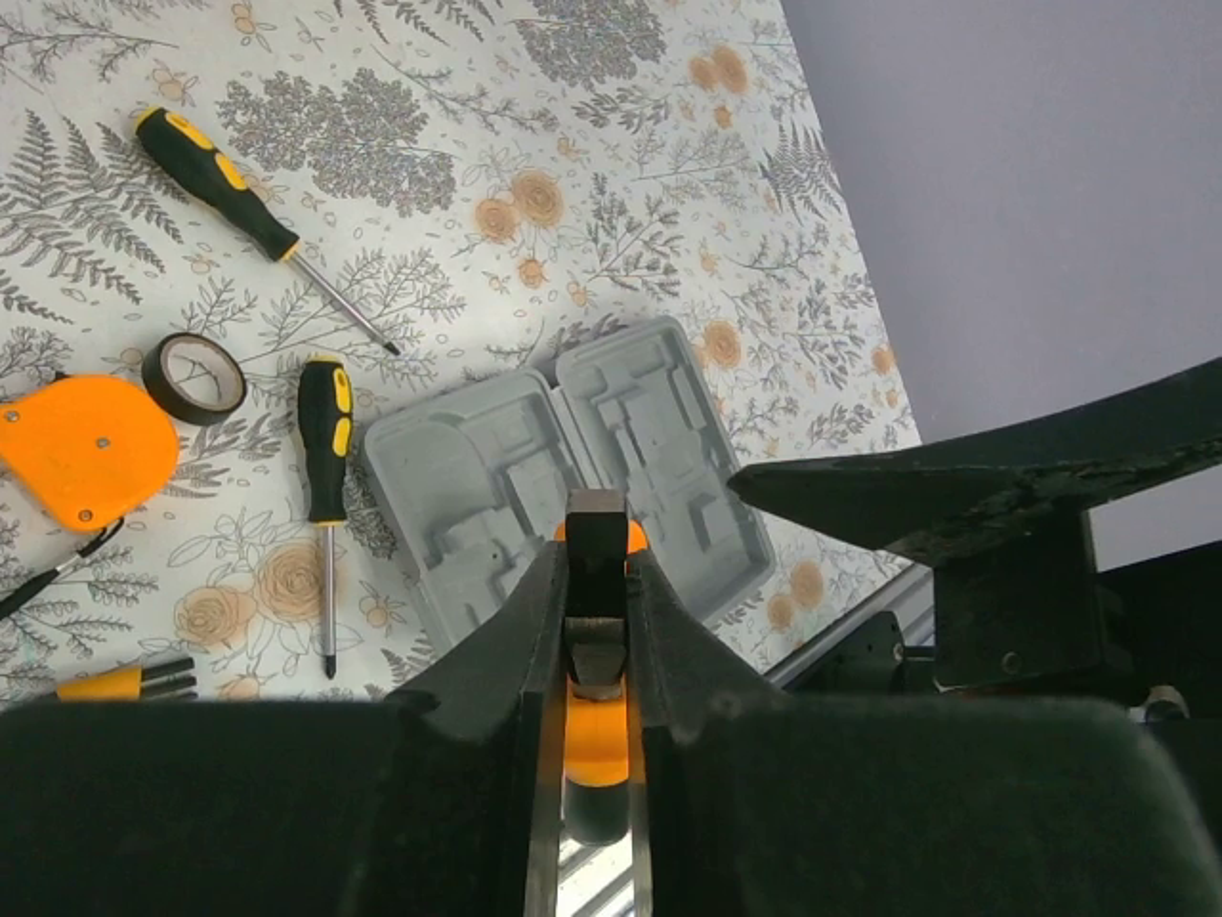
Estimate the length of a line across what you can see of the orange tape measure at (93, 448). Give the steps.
Actual size ≈ 5.9 cm
Edge pixels: (41, 389), (142, 505)
Size in pixels = √((142 - 41)² + (505 - 389)²) = 154 px
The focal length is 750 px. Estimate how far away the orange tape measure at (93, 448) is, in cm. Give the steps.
Depth = focal length × actual size / size in pixels = 750 × 5.9 / 154 = 28.7 cm
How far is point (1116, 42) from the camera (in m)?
0.589
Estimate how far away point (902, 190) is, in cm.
73.3
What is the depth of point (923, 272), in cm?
74.2
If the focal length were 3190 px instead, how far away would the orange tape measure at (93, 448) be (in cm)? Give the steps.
Depth = focal length × actual size / size in pixels = 3190 × 5.9 / 154 = 122.2 cm
